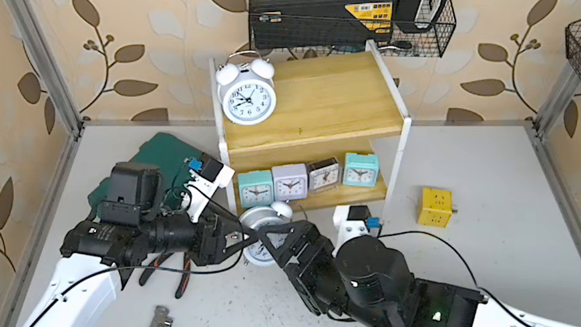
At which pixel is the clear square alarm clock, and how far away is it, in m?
(322, 176), 0.876 m
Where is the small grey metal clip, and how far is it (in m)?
(161, 318), 0.899 m
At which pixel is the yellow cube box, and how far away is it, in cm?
(436, 204), 101.0 cm
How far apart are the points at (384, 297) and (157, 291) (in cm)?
57.7
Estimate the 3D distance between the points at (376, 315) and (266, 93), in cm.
35.3
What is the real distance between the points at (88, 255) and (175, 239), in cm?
13.9
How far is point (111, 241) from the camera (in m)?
0.561
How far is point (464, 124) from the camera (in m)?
1.259
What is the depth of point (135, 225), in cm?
61.4
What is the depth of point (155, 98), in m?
1.200
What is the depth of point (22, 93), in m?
1.045
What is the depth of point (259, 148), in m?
0.739
